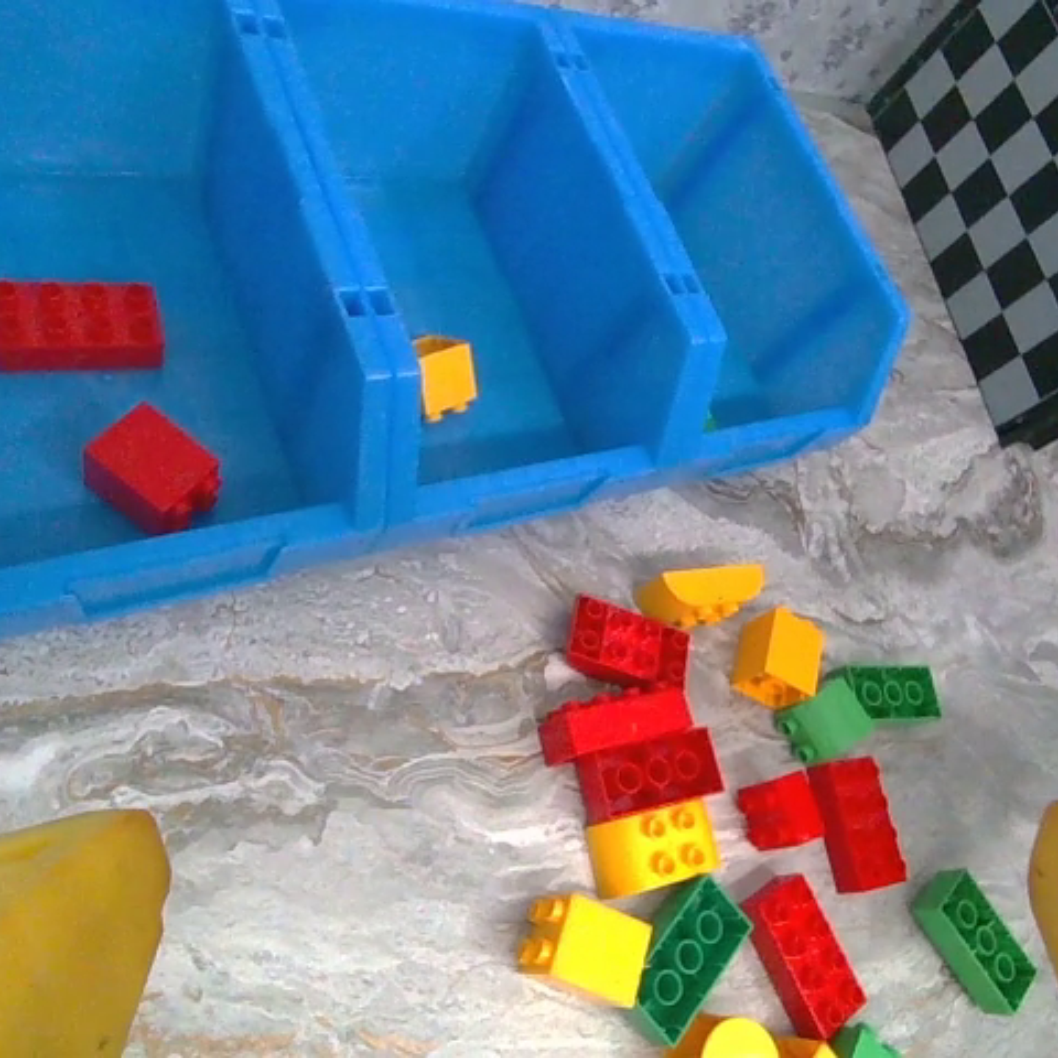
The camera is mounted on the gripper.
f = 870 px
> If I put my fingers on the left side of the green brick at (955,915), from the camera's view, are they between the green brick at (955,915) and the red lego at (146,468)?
yes
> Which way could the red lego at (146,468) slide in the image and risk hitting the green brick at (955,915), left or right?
right
